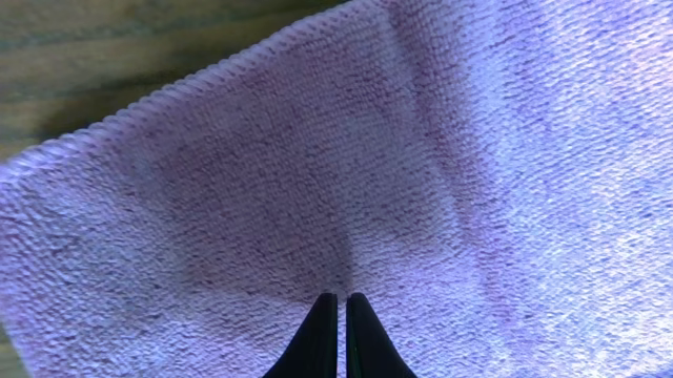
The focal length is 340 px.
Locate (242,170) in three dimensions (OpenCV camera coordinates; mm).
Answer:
(-27, -5, 96)

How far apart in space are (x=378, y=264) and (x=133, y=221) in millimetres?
72

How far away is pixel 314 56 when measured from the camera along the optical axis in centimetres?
9.1

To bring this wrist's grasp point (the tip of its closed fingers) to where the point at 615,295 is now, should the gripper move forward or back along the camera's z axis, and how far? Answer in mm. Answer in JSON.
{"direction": "forward", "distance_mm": 18}

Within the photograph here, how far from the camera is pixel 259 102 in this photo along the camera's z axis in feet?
0.305

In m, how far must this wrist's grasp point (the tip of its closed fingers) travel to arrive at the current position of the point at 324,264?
0.015

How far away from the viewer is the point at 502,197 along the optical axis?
0.104 m

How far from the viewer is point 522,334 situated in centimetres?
11.3

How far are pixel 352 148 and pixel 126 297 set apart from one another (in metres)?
0.080

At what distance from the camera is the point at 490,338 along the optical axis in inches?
4.43

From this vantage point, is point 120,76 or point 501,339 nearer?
point 120,76

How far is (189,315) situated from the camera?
0.103 m

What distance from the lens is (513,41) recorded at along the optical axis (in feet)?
0.314

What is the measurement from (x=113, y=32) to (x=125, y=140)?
28mm

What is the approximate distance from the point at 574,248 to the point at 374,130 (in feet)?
0.247

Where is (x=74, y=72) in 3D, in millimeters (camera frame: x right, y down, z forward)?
(-69, -30, 88)

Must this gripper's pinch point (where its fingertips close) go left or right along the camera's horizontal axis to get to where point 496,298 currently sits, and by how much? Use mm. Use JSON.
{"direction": "right", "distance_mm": 52}

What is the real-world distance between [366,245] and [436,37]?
0.205 feet

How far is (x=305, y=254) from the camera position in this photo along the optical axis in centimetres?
10.3

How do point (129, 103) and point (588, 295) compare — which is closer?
point (129, 103)

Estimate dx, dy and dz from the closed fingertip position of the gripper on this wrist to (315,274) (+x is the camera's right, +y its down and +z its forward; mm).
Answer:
(-6, -8, 9)

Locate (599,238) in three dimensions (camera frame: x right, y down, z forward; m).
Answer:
(0.084, 0.016, 0.109)

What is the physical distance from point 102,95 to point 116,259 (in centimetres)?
4.6

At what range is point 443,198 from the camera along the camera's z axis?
104mm
